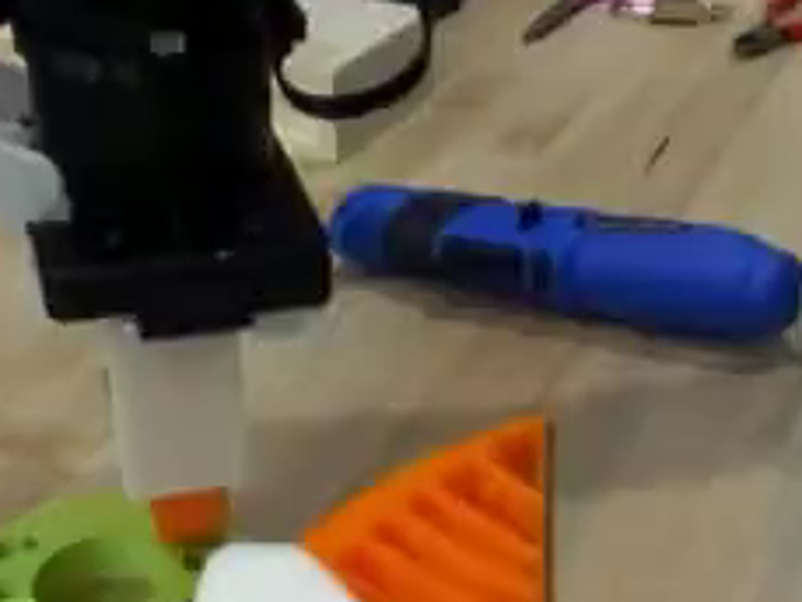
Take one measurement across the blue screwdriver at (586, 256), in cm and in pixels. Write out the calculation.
True size ≈ 4.7 cm
Edges: (578, 320), (593, 209)
Size in pixels = √((593 - 578)² + (320 - 209)²) = 112 px
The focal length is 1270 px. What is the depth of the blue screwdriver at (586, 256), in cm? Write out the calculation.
Depth = focal length × true size / size in pixels = 1270 × 4.7 / 112 = 53.3 cm
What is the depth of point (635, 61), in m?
0.81
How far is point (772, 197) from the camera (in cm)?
65.0
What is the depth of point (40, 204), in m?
0.30
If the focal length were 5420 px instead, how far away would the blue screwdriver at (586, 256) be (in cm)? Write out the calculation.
Depth = focal length × true size / size in pixels = 5420 × 4.7 / 112 = 227.4 cm
